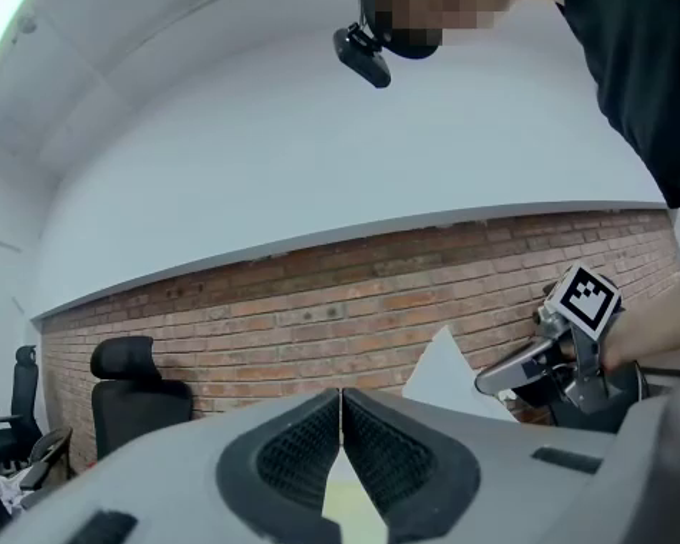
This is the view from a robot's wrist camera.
Prompt: Is the spot at pixel column 248, row 123 farther from the camera than the spot at pixel column 302, row 171, or is it the other way around? Answer in JSON.
Response: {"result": "spot at pixel column 248, row 123"}

Prompt: How far is it from the spot at pixel column 269, row 388 over to the spot at pixel column 430, row 98? (in cm) Answer in JSON.
Response: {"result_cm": 133.3}

Prompt: I'd like the distance from the camera to the spot at pixel column 269, row 388. (in cm) Answer in JSON.
Response: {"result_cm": 67.3}

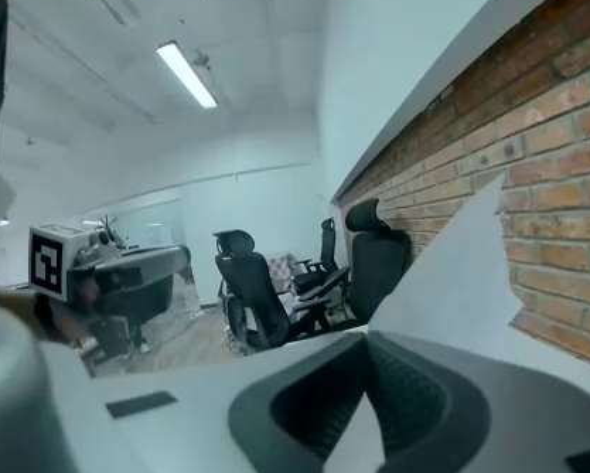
Prompt: Is the spot at pixel column 255, row 112 farther from the camera than the spot at pixel column 293, row 309, or is it the other way around? Answer in JSON.
Response: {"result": "spot at pixel column 255, row 112"}

Prompt: How far is it from the spot at pixel column 293, row 309 over to the spot at pixel column 327, row 135? (in cm) Answer in JSON.
Response: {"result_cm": 195.6}

Prompt: I'd like the distance from the camera to the spot at pixel column 212, row 189. (in cm) Answer in JSON.
Response: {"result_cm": 373.7}

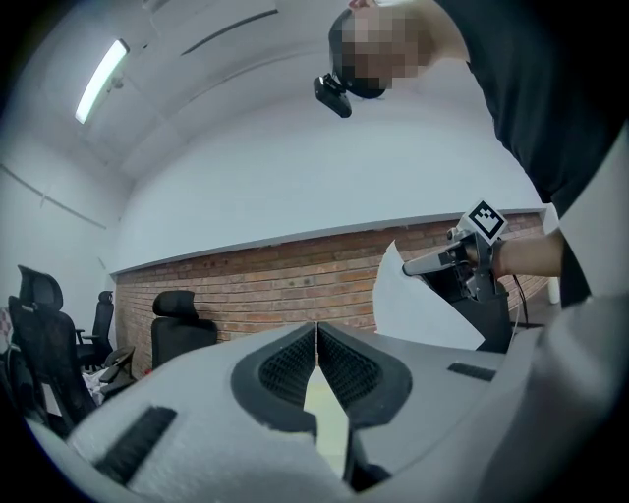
Prompt: Is the spot at pixel column 289, row 332 farther from the camera than the spot at pixel column 418, row 136, or is it the other way around? Answer in JSON.
Response: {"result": "spot at pixel column 418, row 136"}

Prompt: How far is it from the spot at pixel column 288, row 223 over to the spot at pixel column 418, row 136? (in cm) Answer in JSON.
Response: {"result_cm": 117.8}

Prompt: I'd like the distance from the camera to the spot at pixel column 288, row 223. (in cm) Answer in JSON.
Response: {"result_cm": 75.4}

